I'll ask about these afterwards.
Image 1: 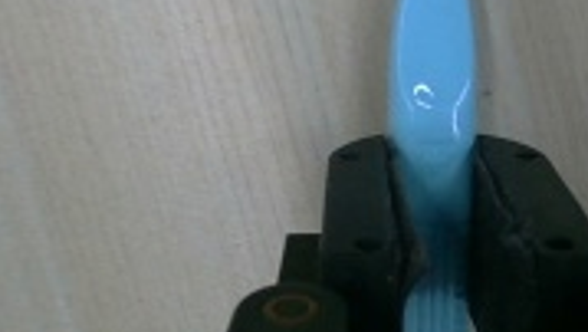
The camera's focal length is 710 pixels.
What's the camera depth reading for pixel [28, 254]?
0.123 m
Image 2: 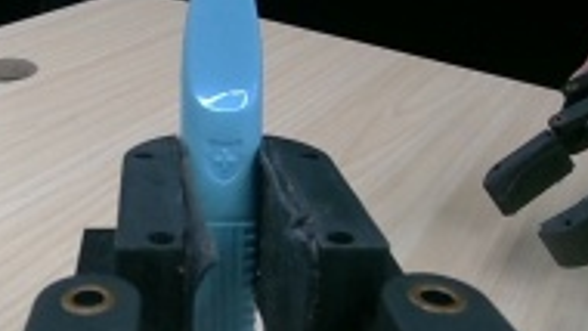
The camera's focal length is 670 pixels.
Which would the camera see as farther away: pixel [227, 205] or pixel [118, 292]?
Pixel [227, 205]
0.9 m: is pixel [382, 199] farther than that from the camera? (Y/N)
N
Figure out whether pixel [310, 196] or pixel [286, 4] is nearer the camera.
Pixel [310, 196]
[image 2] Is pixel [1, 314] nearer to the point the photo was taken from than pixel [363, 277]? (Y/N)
N
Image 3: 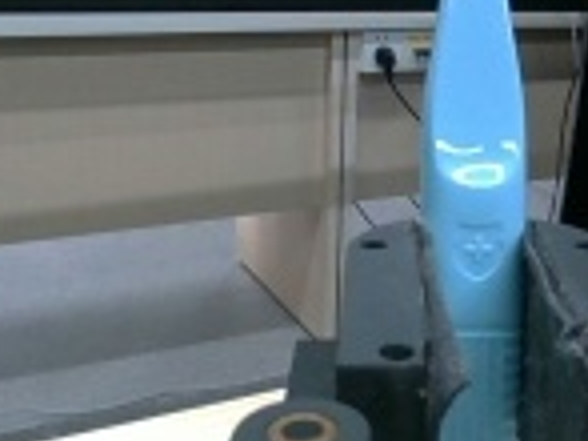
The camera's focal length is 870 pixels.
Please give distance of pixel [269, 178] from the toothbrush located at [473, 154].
1.516 m
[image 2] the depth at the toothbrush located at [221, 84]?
0.093 m
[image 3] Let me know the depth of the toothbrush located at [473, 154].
0.095 m
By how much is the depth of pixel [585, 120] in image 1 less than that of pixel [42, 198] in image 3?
1.367 m
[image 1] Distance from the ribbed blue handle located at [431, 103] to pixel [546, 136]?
0.028 m
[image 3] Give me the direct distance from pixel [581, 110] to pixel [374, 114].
0.402 m
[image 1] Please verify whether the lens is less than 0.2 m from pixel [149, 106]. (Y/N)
Y
